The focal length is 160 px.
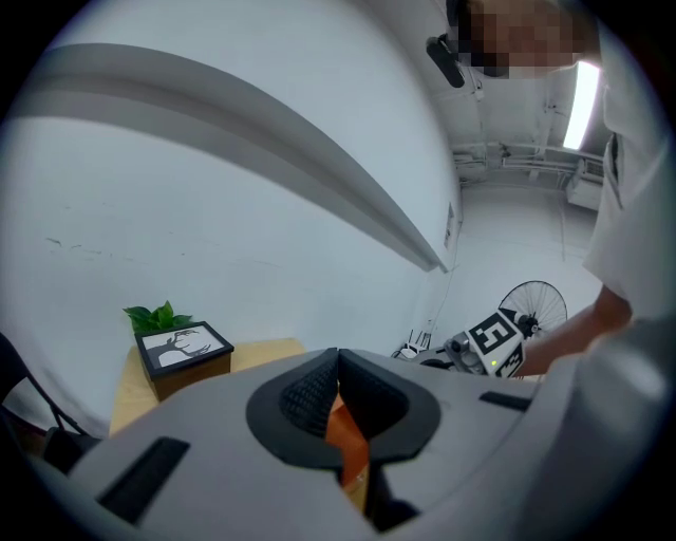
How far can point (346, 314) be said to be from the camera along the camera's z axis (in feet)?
3.067

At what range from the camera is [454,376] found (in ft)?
0.202

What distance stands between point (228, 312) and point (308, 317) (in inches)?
14.09

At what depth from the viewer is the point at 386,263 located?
115.2 centimetres

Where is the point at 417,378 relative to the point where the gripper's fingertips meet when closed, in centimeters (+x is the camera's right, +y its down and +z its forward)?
(3.1, 0.0, -4.4)

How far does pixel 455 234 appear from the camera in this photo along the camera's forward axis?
2343mm

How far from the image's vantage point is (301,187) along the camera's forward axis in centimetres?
58.7

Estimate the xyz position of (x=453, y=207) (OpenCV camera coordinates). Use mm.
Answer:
(1742, -956, 2020)

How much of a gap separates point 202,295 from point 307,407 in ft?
1.756

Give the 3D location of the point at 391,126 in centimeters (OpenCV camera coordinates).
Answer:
(28.3, -77.7, 66.0)

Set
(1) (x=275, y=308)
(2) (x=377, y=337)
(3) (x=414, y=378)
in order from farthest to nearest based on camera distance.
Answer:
(2) (x=377, y=337) > (1) (x=275, y=308) > (3) (x=414, y=378)

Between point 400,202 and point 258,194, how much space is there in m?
0.712

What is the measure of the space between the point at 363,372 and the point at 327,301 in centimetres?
73.3

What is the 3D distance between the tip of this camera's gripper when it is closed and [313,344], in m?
0.769

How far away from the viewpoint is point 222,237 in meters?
0.429

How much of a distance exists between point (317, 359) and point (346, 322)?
901 mm

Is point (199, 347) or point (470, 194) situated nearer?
point (199, 347)

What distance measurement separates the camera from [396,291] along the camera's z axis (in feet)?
4.526

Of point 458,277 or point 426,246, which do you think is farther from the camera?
point 458,277

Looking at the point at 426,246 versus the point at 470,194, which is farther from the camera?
the point at 470,194

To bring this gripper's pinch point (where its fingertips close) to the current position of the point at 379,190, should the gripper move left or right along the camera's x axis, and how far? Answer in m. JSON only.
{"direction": "right", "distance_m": 0.188}

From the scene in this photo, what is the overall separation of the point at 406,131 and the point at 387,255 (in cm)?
85.6

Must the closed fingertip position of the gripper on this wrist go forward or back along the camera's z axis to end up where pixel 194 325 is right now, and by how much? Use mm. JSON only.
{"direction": "forward", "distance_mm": 243}

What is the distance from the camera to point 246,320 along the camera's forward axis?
527 millimetres

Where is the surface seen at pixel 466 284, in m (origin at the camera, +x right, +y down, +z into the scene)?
(2.113, 0.236, 2.226)

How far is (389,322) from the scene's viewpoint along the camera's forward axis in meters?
1.409

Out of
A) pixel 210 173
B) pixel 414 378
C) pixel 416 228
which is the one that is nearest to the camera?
pixel 414 378
